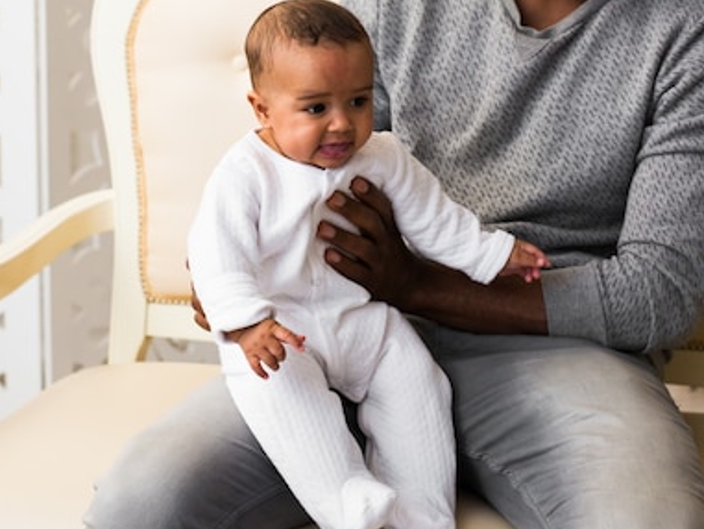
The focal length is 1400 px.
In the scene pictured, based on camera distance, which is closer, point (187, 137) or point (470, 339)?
point (470, 339)

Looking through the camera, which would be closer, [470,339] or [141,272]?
[470,339]

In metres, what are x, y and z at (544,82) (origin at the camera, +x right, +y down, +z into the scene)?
(0.22, -0.21, 1.60)

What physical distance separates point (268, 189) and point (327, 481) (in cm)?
29

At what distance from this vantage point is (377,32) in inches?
65.6

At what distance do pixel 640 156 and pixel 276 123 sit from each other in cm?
44

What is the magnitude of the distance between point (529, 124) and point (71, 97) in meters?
1.05

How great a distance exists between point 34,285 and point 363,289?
113cm

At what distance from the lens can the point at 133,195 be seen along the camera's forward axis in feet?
6.15

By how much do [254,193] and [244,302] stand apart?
13 cm

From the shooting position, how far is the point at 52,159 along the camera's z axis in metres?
2.37

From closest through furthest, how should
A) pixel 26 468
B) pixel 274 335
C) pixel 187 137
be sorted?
1. pixel 274 335
2. pixel 26 468
3. pixel 187 137

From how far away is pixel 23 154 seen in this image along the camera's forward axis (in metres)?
2.37

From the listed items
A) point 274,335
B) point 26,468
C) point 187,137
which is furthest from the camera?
point 187,137

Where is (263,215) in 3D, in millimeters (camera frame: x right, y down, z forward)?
(-86, -47, 1361)

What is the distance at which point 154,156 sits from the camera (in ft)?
6.05

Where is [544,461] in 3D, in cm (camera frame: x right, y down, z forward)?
(19, 19, 136)

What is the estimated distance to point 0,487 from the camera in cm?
145

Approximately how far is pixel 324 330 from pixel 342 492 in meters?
0.17

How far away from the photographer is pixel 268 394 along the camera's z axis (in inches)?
52.0

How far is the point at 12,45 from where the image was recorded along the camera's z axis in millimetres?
2340

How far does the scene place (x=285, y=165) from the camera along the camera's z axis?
1.37 metres

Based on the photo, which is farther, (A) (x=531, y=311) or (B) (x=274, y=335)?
(A) (x=531, y=311)
